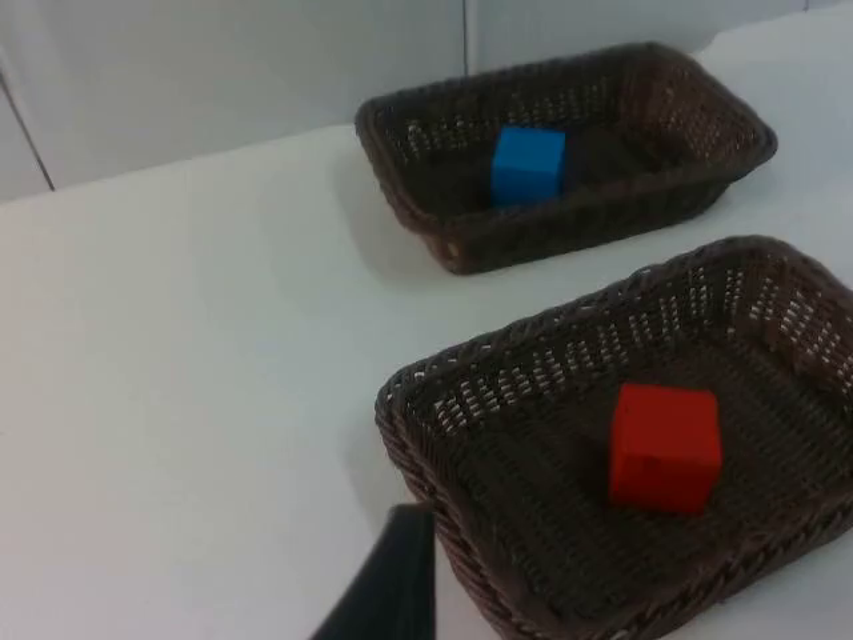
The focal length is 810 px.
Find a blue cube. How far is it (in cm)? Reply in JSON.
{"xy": [528, 164], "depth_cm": 60.5}
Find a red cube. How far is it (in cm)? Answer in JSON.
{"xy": [665, 447], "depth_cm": 42.7}
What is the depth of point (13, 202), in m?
0.727
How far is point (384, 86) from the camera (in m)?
0.775
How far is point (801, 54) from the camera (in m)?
0.833
